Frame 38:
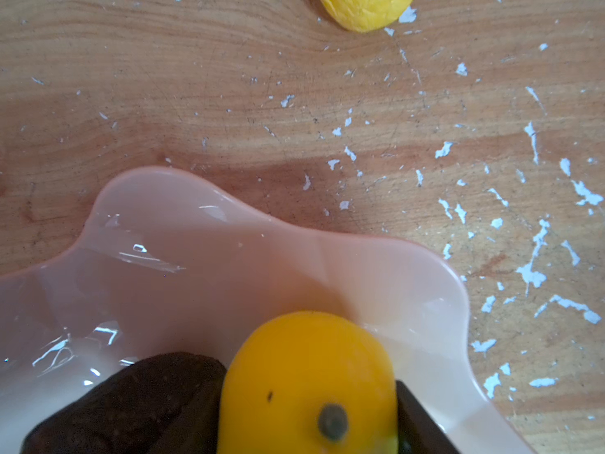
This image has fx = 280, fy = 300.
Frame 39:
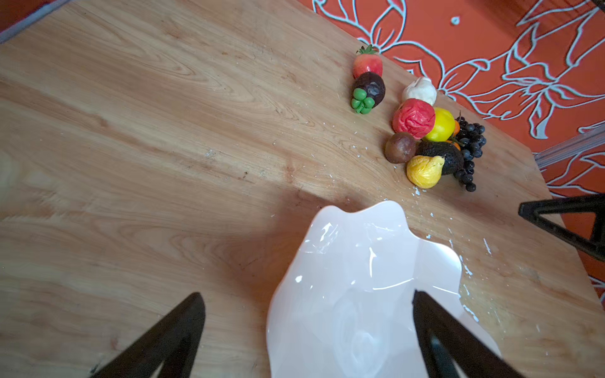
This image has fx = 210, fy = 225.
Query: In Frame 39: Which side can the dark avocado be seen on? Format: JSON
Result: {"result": "right"}
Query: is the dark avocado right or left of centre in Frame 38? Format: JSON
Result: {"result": "left"}
